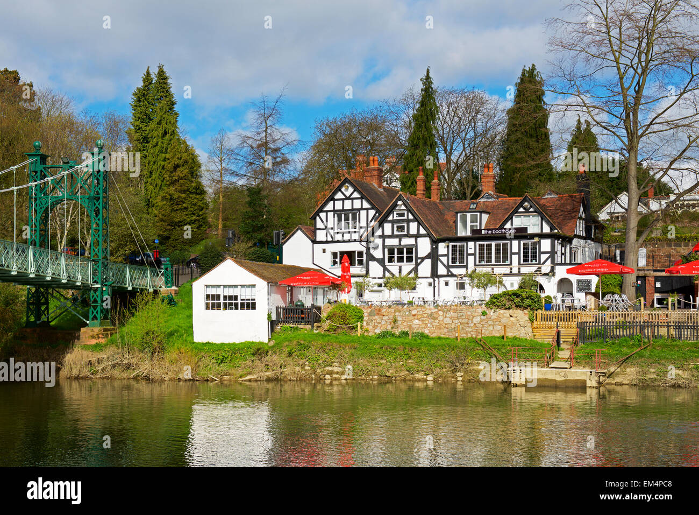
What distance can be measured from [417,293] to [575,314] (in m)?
13.8

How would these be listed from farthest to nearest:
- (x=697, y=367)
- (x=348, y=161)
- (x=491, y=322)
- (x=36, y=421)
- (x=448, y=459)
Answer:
(x=348, y=161) > (x=491, y=322) > (x=697, y=367) > (x=36, y=421) > (x=448, y=459)

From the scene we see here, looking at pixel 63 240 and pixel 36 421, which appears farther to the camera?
pixel 63 240

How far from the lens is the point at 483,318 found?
115 feet

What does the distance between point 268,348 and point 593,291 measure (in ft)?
69.1

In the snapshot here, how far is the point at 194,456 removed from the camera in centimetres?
1922

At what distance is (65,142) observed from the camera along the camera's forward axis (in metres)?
46.2

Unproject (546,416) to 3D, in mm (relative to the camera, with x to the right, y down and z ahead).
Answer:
(6408, 5158, 23609)

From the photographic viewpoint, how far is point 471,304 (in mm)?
36969

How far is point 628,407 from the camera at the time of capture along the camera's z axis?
2477cm

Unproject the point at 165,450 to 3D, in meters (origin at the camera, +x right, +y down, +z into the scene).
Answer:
(-5.03, 5.29, 19.89)

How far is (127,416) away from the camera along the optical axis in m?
24.5

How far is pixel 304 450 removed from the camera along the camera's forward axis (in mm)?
19828

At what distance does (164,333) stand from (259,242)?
18199 mm

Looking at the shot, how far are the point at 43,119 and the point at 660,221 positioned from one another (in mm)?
38871

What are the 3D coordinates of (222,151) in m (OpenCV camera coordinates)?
(-10.55, -8.79, 60.25)

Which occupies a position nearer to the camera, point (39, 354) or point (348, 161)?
point (39, 354)

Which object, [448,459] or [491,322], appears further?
[491,322]

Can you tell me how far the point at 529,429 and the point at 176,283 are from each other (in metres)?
31.1

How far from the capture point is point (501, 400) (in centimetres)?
2689

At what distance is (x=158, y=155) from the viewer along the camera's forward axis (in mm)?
58344

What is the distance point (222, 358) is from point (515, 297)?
47.4 feet

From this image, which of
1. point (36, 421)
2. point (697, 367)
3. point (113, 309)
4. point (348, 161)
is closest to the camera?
point (36, 421)
